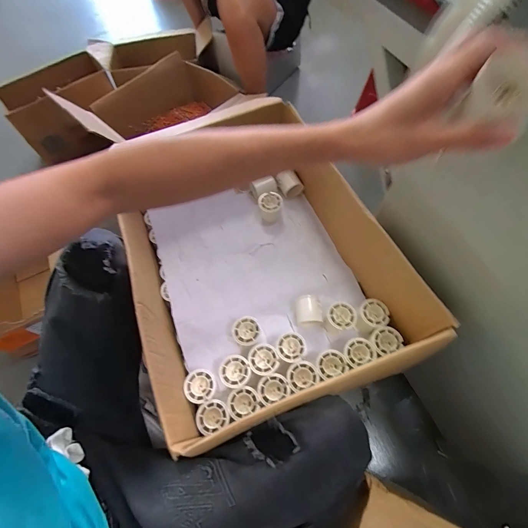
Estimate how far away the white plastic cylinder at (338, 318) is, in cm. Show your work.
Edge pixels: (337, 302), (337, 334)
Physical size ≈ 6.3 cm
Apparent size = 334 − 302 = 32 px
Focal length ≈ 290 px
Distance = focal length × physical size ÷ apparent size = 290 × 6.3 ÷ 32 = 57.1 cm
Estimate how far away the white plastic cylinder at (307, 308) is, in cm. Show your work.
Edge pixels: (309, 295), (309, 324)
Physical size ≈ 6.0 cm
Apparent size = 324 − 295 = 29 px
Distance = focal length × physical size ÷ apparent size = 290 × 6.0 ÷ 29 = 60.0 cm
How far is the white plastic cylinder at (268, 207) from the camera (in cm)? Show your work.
Edge pixels: (270, 191), (270, 223)
Physical size ≈ 7.7 cm
Apparent size = 223 − 191 = 32 px
Distance = focal length × physical size ÷ apparent size = 290 × 7.7 ÷ 32 = 69.8 cm
